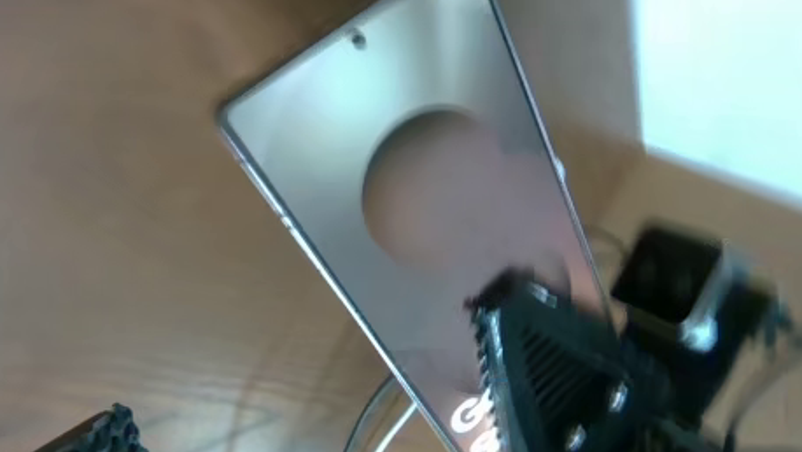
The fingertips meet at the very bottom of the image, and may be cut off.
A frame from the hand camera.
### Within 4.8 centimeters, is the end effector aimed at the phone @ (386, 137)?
Yes

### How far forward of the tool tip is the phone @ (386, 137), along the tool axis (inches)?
Roughly 2.7 inches

